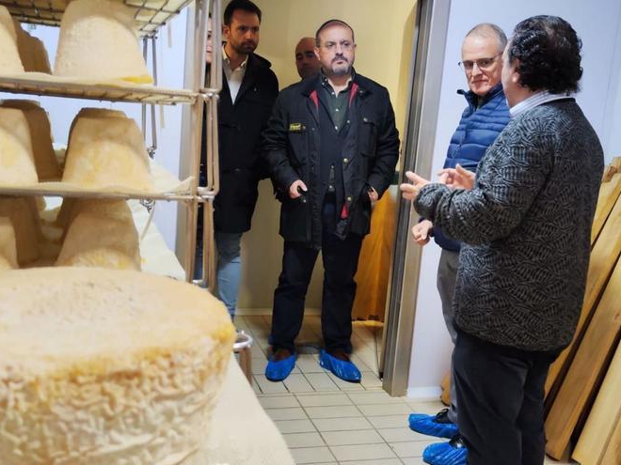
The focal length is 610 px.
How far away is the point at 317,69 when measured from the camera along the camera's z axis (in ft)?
11.5

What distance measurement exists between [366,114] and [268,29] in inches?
42.4

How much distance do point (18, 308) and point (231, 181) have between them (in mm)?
2279

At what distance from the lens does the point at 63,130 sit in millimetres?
2411

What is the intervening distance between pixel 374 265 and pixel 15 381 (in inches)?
129

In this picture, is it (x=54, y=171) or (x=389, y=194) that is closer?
(x=54, y=171)

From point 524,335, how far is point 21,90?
1336 mm

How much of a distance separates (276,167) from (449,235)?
139 centimetres

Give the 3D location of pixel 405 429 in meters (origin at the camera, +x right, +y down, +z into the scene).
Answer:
(0.40, 0.83, 2.58)

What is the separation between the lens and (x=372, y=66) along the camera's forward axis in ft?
12.4

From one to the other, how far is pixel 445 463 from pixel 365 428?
15.1 inches

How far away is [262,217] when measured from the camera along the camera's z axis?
3.78m

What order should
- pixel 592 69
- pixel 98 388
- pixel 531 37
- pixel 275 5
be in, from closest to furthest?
pixel 98 388, pixel 531 37, pixel 592 69, pixel 275 5

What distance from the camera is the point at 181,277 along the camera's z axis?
1.44 metres

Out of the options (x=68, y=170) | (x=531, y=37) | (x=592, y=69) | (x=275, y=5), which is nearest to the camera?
(x=68, y=170)

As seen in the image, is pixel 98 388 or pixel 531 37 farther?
pixel 531 37

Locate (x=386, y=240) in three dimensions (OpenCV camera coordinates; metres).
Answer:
(0.46, 0.05, 3.70)

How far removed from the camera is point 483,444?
1684 mm

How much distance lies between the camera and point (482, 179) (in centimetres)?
157

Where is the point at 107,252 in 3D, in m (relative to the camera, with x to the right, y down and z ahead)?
(-0.41, 0.04, 1.24)

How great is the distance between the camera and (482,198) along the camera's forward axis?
4.99 feet

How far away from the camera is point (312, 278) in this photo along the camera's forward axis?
3939 mm
